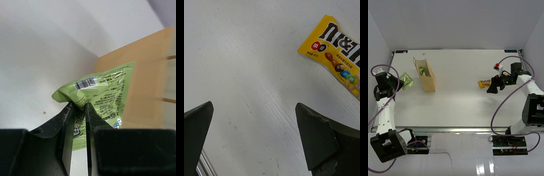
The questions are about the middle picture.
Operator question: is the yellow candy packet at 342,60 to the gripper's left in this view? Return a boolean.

false

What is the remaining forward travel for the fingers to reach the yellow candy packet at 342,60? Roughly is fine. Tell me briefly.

7cm in the pointing direction.

